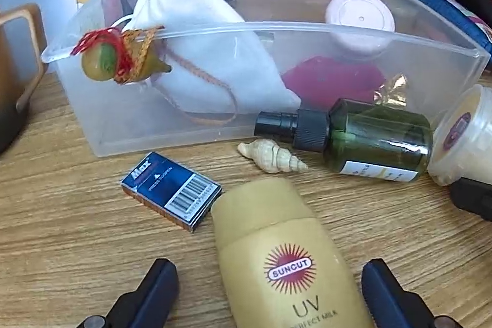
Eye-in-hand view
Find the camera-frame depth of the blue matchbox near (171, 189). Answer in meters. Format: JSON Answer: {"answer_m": 0.14}
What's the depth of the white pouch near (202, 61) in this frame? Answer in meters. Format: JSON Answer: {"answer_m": 0.13}
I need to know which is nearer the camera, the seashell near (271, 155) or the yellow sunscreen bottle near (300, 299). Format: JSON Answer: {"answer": "yellow sunscreen bottle"}
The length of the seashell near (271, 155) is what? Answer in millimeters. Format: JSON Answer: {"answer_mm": 34}
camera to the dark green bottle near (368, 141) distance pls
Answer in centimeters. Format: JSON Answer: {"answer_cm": 14}
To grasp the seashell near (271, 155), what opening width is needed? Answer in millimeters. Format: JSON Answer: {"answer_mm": 16}
